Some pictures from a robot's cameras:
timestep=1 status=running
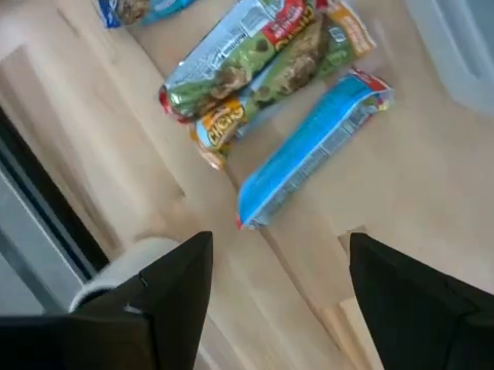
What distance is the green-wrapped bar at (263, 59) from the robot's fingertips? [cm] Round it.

14 cm.

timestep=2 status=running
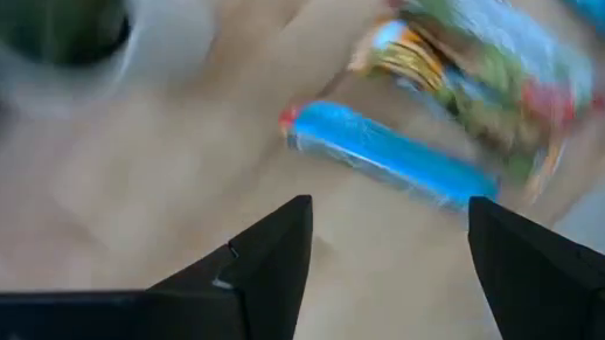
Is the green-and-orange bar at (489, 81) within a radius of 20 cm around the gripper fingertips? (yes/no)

Yes.

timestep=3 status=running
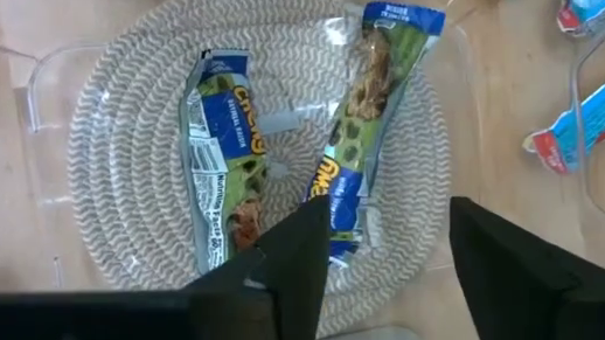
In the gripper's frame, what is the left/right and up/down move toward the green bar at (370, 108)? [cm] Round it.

Left by 0 cm, then up by 1 cm.

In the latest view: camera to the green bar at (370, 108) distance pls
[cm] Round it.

18 cm.

